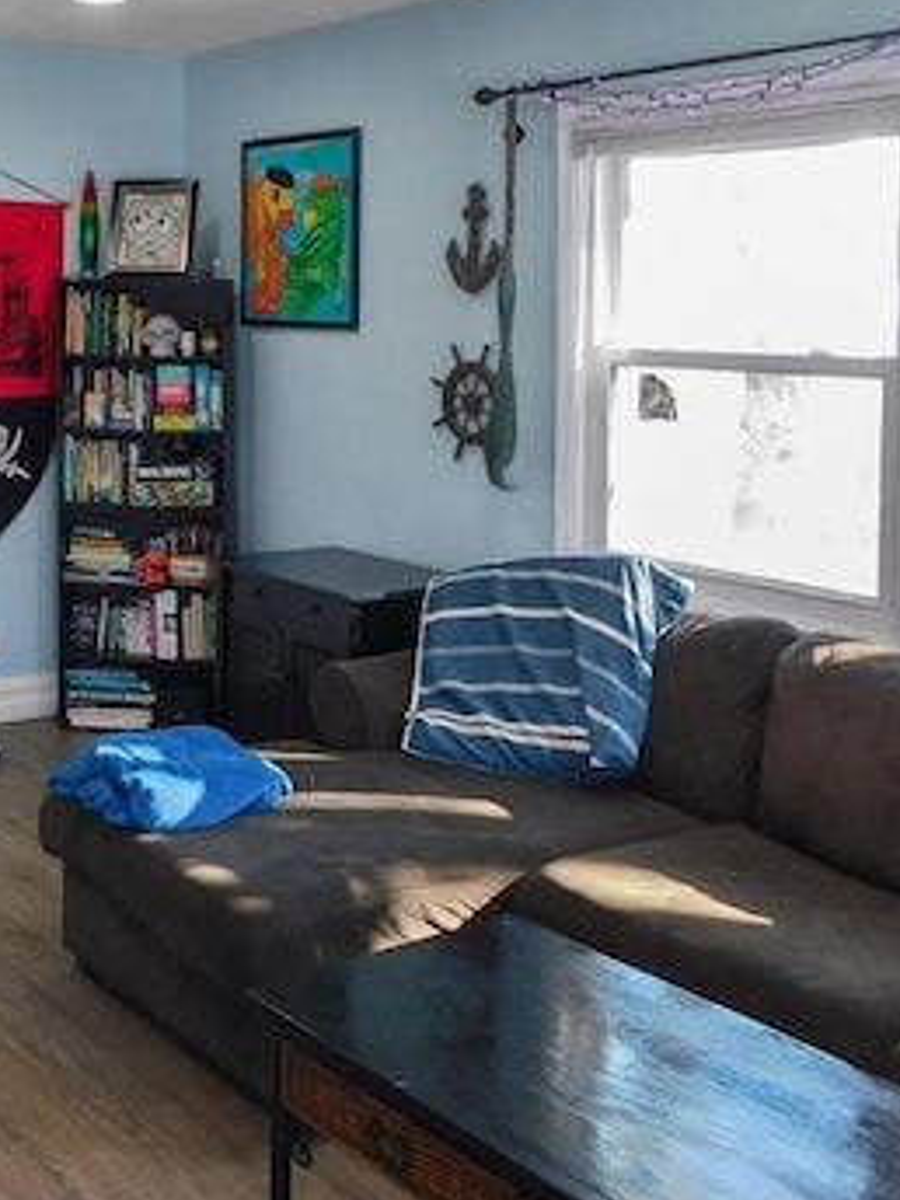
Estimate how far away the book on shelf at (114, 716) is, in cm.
615.2
